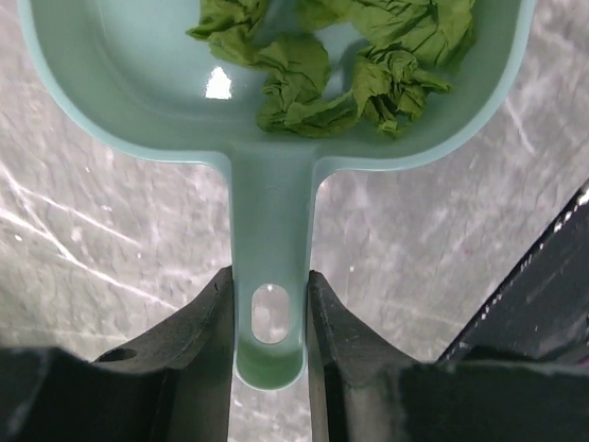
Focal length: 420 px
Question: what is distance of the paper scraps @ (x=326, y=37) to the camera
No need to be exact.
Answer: ~0.13 m

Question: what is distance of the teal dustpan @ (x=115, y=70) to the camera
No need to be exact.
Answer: ~0.14 m

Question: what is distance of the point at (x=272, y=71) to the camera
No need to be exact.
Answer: ~0.13 m

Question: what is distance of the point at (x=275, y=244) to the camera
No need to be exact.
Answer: ~0.13 m

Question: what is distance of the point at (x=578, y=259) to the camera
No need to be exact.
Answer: ~0.21 m

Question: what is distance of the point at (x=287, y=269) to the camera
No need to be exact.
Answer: ~0.13 m

